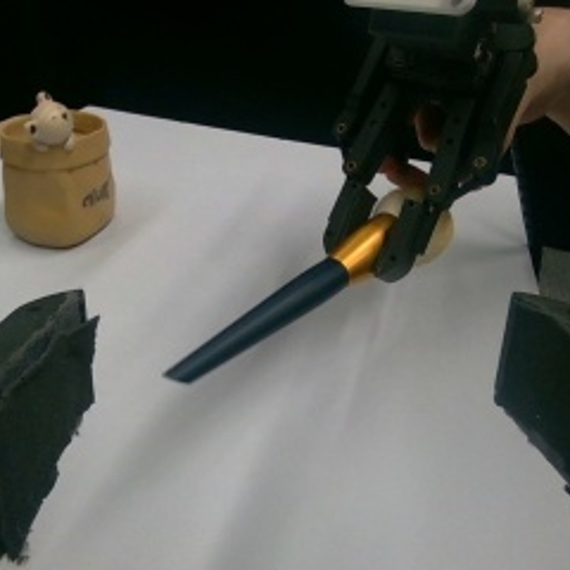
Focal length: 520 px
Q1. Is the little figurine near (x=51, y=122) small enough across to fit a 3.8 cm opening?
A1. Yes.

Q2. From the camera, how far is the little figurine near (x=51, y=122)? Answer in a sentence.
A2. The little figurine near (x=51, y=122) sits about 32.3 cm away.

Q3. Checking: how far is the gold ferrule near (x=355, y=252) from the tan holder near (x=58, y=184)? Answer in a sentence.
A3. It comes to 21.6 cm.

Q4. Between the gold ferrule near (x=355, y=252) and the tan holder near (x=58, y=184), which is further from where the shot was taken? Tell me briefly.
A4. Farther: the tan holder

